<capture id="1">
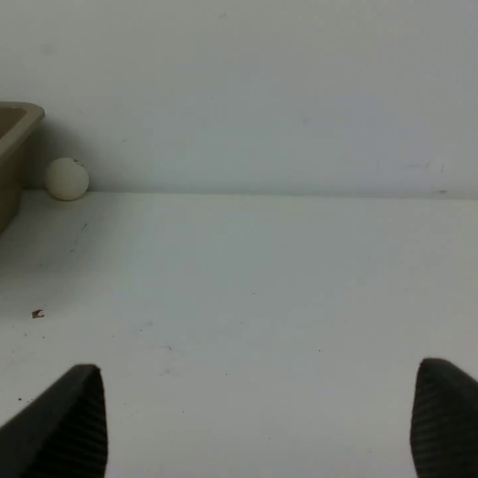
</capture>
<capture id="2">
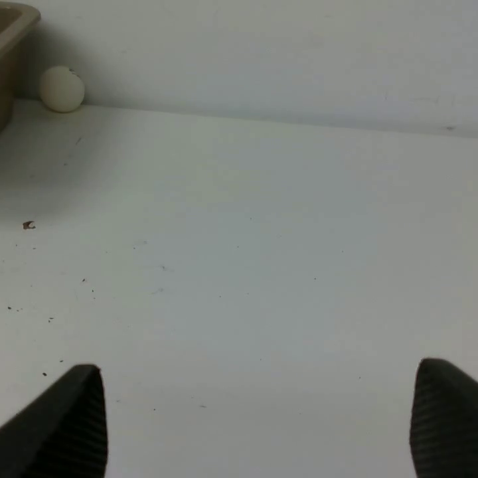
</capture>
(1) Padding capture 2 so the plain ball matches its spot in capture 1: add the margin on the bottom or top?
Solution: Top.
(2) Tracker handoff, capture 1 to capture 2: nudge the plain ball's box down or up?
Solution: Up.
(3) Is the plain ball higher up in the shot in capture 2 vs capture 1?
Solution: Yes.
